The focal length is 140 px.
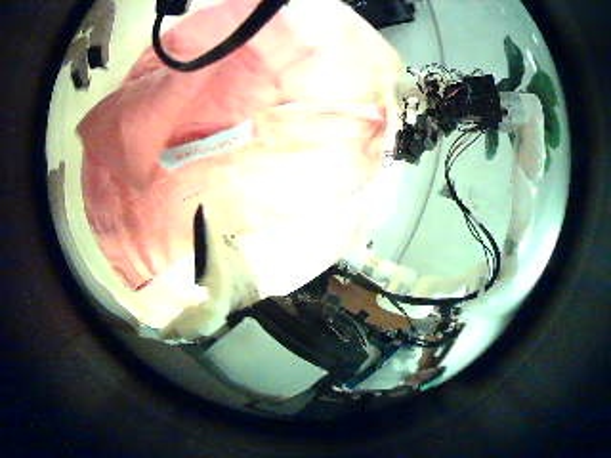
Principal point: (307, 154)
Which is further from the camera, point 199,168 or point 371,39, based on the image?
point 371,39

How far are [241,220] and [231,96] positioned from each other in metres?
0.151

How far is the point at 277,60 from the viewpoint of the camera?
156mm

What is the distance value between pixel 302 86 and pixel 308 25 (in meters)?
0.108

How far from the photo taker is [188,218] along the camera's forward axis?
11.6 centimetres

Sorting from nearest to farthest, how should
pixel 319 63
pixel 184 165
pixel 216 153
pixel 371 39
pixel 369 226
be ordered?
1. pixel 184 165
2. pixel 216 153
3. pixel 319 63
4. pixel 371 39
5. pixel 369 226

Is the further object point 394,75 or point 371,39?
point 394,75

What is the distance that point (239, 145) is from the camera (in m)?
0.149

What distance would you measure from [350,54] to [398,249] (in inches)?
64.14

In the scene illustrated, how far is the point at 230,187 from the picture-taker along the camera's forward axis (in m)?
0.150

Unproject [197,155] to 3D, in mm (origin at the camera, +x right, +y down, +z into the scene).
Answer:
(-107, 1, 119)

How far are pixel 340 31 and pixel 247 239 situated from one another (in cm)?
43.4

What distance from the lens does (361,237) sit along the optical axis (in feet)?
1.700

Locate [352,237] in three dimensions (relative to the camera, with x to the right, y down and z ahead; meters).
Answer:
(0.157, 0.294, 0.454)

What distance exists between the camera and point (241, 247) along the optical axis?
20.2 centimetres

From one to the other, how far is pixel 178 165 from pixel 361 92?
0.358m

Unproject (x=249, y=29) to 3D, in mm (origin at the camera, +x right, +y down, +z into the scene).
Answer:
(-52, -111, 96)

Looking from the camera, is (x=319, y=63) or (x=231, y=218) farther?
(x=319, y=63)

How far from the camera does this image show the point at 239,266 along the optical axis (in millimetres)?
205

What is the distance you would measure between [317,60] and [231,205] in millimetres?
238

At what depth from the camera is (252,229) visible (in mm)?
185

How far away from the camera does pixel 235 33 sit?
98 mm

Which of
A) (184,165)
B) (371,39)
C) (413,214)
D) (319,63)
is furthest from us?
(413,214)
